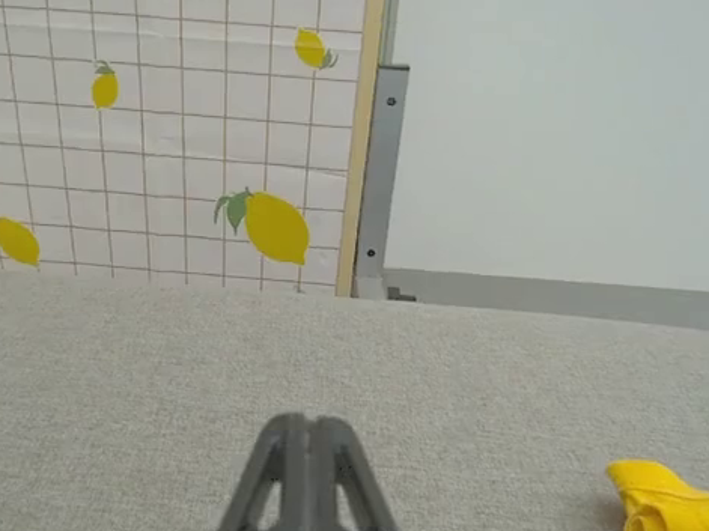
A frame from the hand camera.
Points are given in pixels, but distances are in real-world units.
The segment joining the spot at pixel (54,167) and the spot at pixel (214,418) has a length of 692 mm.
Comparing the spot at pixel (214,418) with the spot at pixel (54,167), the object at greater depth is the spot at pixel (54,167).
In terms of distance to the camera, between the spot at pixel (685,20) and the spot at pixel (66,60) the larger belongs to the spot at pixel (685,20).
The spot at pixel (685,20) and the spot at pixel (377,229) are 463 mm apart.
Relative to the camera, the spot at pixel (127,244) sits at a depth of 938 mm.
